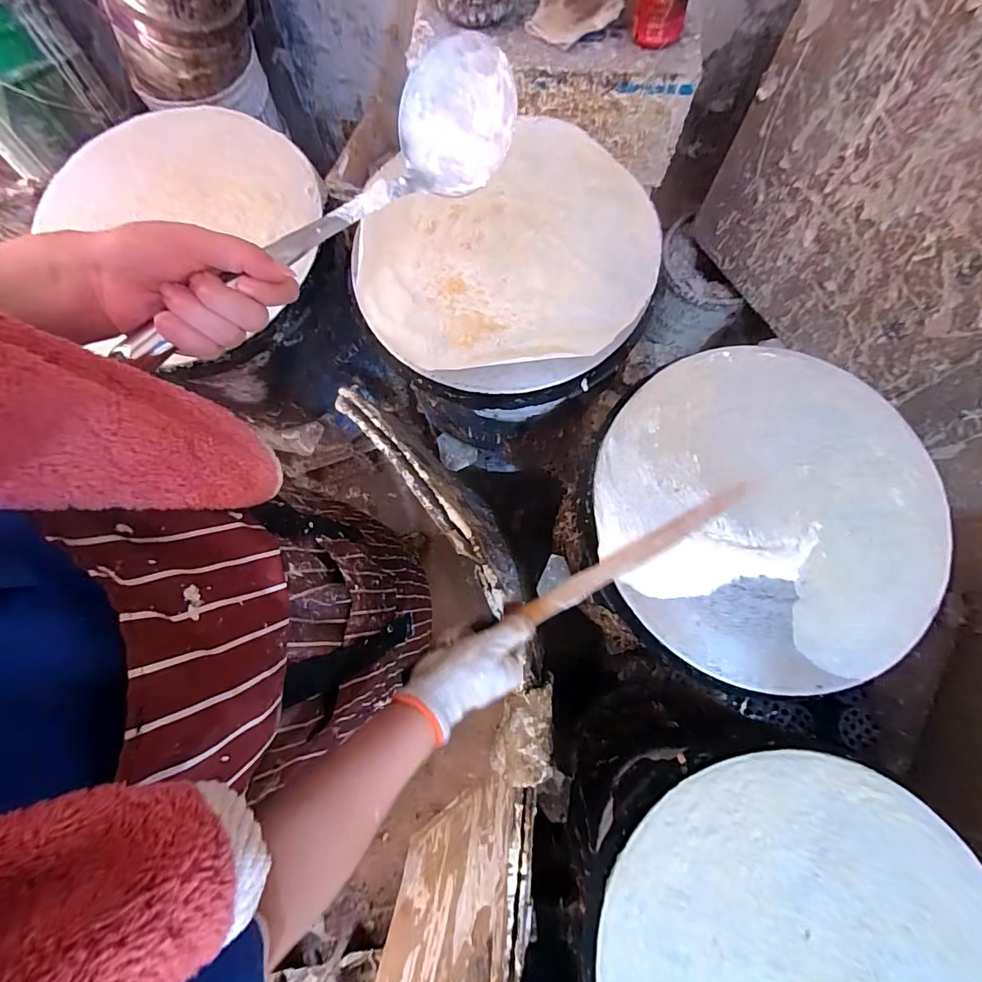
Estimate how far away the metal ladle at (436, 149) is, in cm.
31.4
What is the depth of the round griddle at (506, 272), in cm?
58.0
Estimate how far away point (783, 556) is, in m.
0.49
